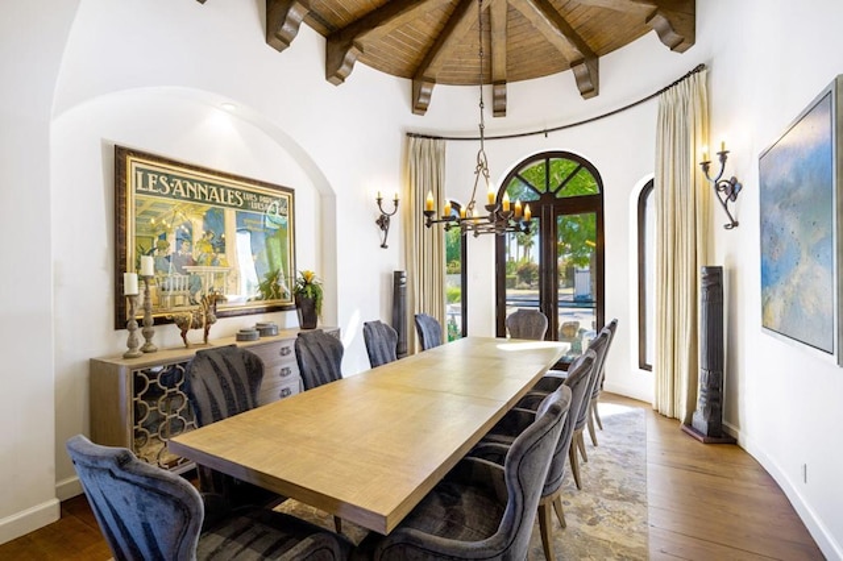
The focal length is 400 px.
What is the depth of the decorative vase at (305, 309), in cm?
400.8
